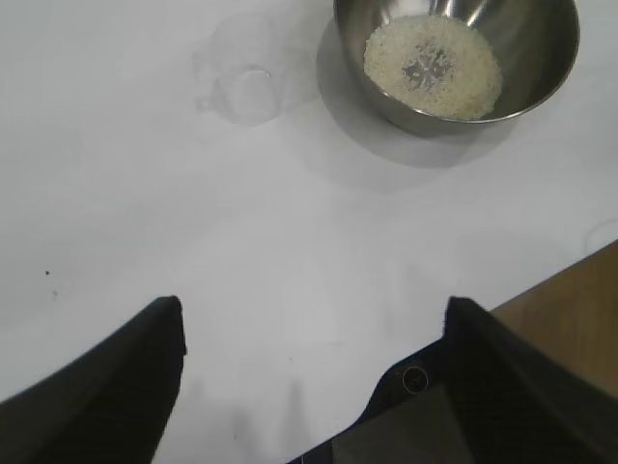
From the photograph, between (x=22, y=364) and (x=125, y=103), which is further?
(x=125, y=103)

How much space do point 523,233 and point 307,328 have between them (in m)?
0.22

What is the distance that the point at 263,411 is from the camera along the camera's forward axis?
15.61 inches

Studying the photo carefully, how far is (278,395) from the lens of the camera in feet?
1.32

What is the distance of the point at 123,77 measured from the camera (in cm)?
47.7

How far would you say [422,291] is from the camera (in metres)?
0.44

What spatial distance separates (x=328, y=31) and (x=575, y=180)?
11.25 inches

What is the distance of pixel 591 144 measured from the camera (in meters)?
0.50

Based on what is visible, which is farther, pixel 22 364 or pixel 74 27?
pixel 74 27

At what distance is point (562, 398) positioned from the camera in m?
0.08

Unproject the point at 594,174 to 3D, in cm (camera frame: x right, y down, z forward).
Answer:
(27.3, -4.3, 49.2)

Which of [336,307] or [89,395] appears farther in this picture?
[336,307]

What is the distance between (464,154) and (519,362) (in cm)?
41.9

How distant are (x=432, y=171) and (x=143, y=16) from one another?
32.4cm

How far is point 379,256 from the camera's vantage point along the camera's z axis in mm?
446

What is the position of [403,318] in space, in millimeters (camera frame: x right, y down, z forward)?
(76, 86, 430)

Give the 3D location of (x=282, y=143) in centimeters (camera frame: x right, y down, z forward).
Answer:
(-3.1, -7.1, 47.2)

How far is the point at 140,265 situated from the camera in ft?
1.39

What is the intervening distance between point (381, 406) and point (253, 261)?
161 millimetres

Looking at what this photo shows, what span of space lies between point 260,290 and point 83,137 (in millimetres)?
214

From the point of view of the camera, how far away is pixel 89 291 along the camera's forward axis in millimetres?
415

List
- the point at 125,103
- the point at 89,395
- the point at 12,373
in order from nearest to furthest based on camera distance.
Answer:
the point at 89,395, the point at 12,373, the point at 125,103

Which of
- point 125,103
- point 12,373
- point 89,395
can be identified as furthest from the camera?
point 125,103
